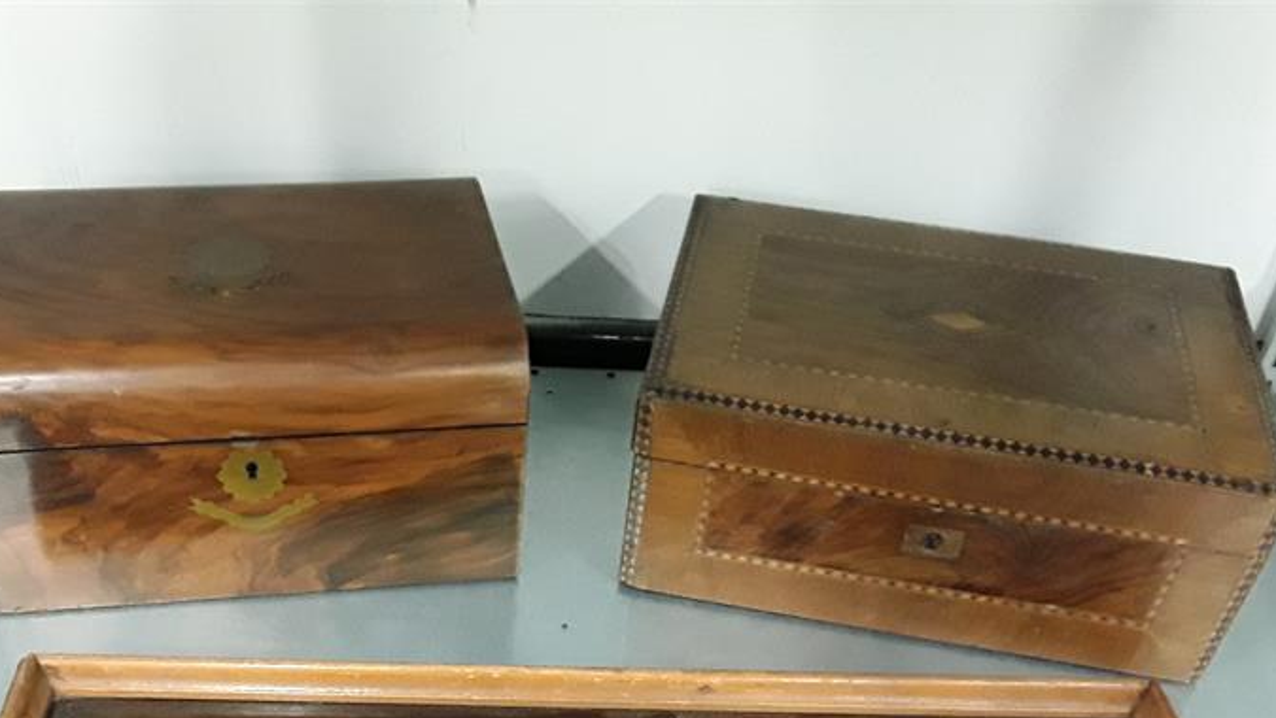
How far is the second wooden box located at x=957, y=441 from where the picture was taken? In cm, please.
95.4
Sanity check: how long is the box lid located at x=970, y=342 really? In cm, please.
28.3
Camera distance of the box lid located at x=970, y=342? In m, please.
1.010
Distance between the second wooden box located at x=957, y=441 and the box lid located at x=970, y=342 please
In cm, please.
7.8
